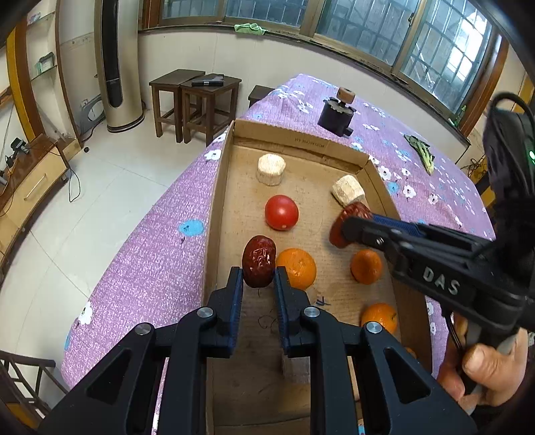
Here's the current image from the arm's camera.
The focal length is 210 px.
If a flash went off at the camera, which object would its light reach last, the cherry tomato at (281, 210) or the tan roller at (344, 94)?
the tan roller
If the two objects were actually the same size, which would look bigger in the image, the tan roller or the cherry tomato at (281, 210)?
the cherry tomato
